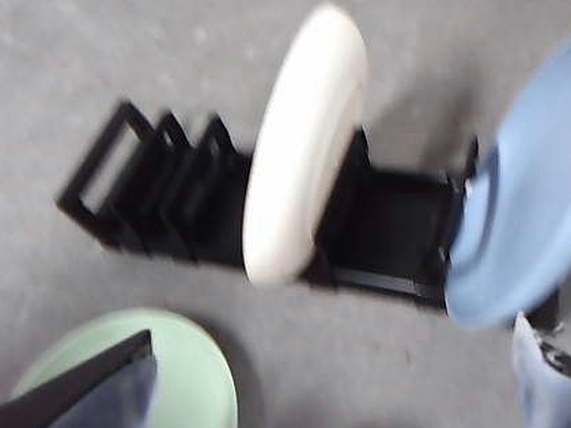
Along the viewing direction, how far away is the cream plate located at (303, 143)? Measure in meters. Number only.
0.345
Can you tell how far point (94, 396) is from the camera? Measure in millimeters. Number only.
104
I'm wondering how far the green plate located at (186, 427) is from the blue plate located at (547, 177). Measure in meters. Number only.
0.315
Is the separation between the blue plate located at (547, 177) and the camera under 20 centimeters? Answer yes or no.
No.
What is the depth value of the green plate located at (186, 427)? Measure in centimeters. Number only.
46.5
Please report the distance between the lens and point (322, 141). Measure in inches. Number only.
14.3
